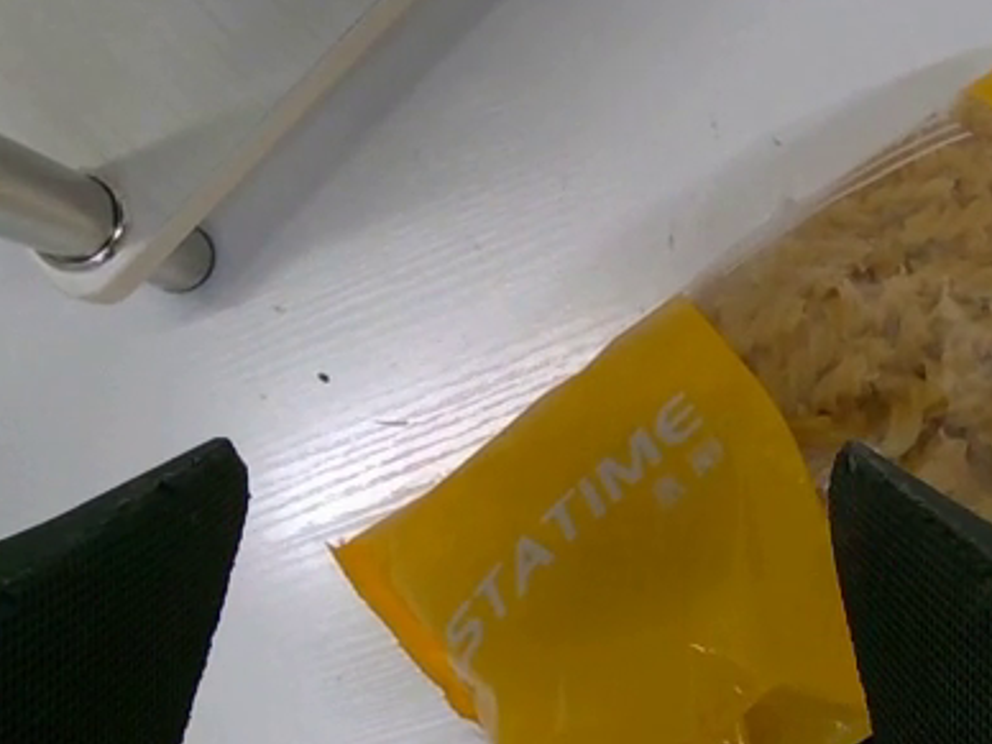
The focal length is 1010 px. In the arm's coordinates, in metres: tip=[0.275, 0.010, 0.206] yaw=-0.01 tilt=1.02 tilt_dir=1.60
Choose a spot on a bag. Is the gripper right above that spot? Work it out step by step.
Bag: pixel (612, 589)
Spot straight below the gripper: (574, 467)
Offset right in the picture ≈ 0.011 m
Offset up in the picture ≈ -0.030 m
Picture right, in the arm's axes = (cos(yaw), sin(yaw)) = (cos(-0.01), sin(-0.01)) = (1.000, -0.010)
Picture up, in the arm's axes = (-sin(yaw), cos(yaw)) = (0.010, 1.000)
Move = offset right · picture right + offset up · picture up = 0.011 · (1.000, -0.010) + (-0.030) · (0.010, 1.000) = (0.011, -0.030) m
New position = tip + move = (0.275, 0.010) + (0.011, -0.030) = (0.286, -0.020) m
Distance to move = √(0.011² + (-0.030)²) = 0.032 m
Lined up (within 0.02 m)? 0.032 ≥ 0.02, so no
